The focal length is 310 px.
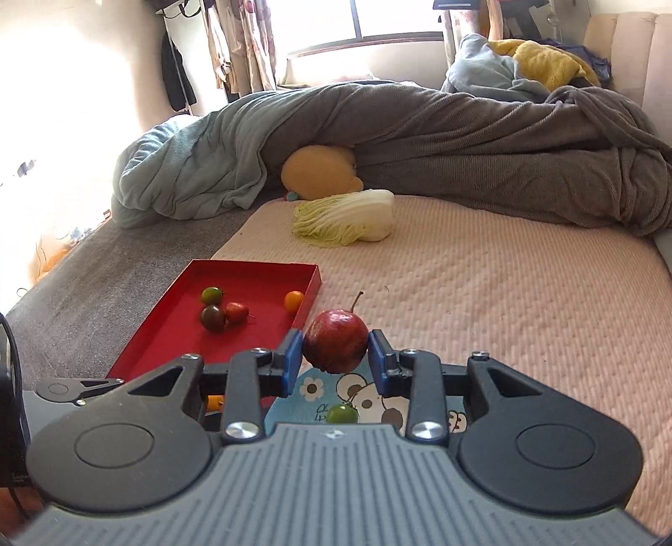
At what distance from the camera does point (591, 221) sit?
1.435 ft

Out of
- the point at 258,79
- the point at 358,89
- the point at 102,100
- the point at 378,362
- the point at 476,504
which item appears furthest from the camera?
the point at 258,79

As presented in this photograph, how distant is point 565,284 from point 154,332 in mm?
627

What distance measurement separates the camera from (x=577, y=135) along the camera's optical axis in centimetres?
44.5

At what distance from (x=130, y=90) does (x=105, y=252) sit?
174.5cm

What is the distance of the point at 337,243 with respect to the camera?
0.548 meters

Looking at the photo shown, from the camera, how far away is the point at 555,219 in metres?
0.474

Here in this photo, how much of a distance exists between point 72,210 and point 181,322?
1731 mm

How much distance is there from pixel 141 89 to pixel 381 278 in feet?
7.867

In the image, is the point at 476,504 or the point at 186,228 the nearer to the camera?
the point at 476,504

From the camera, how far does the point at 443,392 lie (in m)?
0.072

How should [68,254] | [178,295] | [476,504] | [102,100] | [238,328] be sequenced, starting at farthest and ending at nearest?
[102,100] → [68,254] → [178,295] → [238,328] → [476,504]

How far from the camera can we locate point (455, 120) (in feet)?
1.835

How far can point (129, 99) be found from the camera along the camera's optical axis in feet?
5.526

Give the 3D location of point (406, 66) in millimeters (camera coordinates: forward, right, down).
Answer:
(1918, 521, -1424)

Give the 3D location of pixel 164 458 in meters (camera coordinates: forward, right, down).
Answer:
(0.043, -0.031, 0.036)

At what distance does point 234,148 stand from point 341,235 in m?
0.427

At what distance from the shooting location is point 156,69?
1.842 meters

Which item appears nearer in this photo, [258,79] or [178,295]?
[178,295]

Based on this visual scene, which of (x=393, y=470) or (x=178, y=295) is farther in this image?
(x=178, y=295)

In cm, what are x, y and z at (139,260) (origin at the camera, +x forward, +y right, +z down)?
(64.7, -46.4, -0.8)

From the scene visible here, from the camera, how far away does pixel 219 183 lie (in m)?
0.755

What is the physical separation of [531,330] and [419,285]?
0.555ft
